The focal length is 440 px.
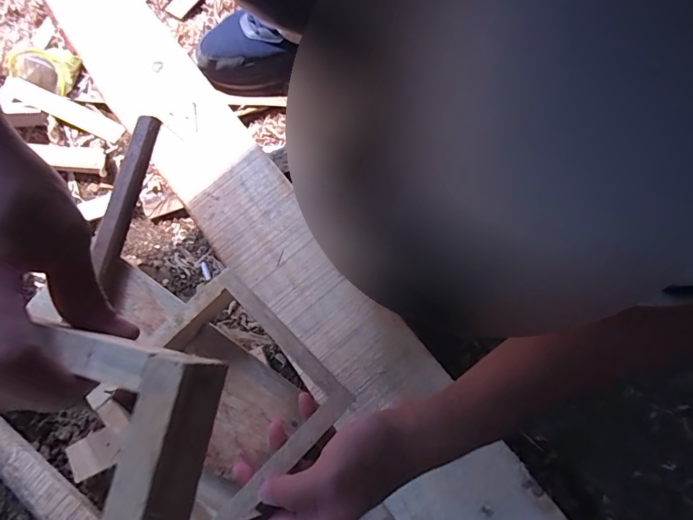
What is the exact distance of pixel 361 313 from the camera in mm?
493

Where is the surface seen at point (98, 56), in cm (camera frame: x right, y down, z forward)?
(-34.0, -27.9, 56.6)

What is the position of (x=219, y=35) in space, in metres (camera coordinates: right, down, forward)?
(-0.168, -0.294, 0.551)

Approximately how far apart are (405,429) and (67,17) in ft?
2.200

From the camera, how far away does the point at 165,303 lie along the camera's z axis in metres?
0.396

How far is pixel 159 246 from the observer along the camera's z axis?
1.718ft

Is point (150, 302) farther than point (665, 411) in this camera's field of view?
No

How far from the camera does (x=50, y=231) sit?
18.8 cm

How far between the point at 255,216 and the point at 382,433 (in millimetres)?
299

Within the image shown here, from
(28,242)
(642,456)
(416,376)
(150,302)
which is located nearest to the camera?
(28,242)

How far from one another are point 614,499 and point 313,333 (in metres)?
0.370

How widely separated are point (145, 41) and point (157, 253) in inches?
11.95

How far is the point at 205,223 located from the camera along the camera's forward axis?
51.8 centimetres

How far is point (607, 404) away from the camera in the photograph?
0.544 metres

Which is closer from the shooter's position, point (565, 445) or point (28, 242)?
point (28, 242)

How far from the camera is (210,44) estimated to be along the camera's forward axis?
1.799 ft

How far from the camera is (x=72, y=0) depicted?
1.886 feet

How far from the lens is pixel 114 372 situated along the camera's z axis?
0.163 meters

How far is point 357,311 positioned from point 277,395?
14.2cm

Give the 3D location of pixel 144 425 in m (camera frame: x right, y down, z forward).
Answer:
(-0.071, 0.057, 0.153)

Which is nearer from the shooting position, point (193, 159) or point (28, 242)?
point (28, 242)

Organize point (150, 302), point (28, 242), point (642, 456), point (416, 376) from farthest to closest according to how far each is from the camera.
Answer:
point (642, 456) → point (416, 376) → point (150, 302) → point (28, 242)

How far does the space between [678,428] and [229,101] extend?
2.168 feet
